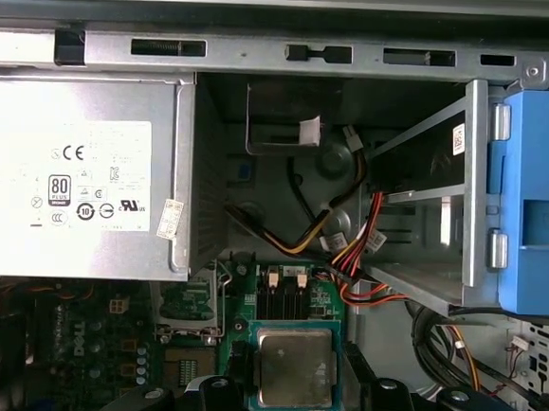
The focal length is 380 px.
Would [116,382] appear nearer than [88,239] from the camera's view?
No

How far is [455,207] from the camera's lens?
29.7cm

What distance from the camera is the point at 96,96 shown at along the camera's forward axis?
0.471 feet

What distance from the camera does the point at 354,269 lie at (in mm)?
248

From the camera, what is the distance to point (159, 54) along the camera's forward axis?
13.9 centimetres

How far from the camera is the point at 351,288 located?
0.948 feet

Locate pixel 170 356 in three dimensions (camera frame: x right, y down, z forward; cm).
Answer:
(-7.9, 11.5, 27.9)

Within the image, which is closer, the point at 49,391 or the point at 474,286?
the point at 474,286

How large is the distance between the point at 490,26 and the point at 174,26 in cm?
11.4

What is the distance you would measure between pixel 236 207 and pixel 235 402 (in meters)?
0.188

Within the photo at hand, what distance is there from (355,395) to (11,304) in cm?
22.8

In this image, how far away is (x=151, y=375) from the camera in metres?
0.277

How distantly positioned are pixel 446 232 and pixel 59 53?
0.914 ft

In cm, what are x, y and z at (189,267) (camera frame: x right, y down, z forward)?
(-3.3, 2.4, 14.4)

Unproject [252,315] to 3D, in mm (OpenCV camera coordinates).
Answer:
(-17, 84, 284)

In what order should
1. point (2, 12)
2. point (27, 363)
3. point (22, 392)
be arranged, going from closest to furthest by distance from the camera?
point (2, 12) → point (22, 392) → point (27, 363)

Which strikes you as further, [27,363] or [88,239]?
[27,363]

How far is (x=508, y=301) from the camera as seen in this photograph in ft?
0.453

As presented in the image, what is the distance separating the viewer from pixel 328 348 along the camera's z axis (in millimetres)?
148

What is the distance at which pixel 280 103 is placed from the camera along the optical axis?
14.7cm

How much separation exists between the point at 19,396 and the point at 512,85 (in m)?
0.311

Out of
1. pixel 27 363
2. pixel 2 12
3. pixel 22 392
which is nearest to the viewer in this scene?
pixel 2 12

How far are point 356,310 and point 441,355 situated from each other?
6.8cm
